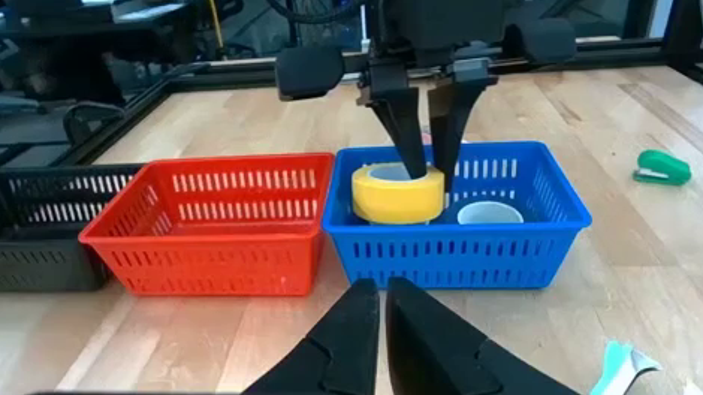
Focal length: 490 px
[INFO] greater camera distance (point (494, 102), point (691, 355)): Point (494, 102).
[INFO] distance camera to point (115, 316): 313 mm.
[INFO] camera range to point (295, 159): 375 mm.
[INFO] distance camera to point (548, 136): 515 mm.
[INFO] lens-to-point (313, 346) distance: 70 mm.
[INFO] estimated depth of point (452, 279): 306 mm.
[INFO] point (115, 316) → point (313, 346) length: 292 mm.
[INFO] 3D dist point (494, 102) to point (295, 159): 334 mm.
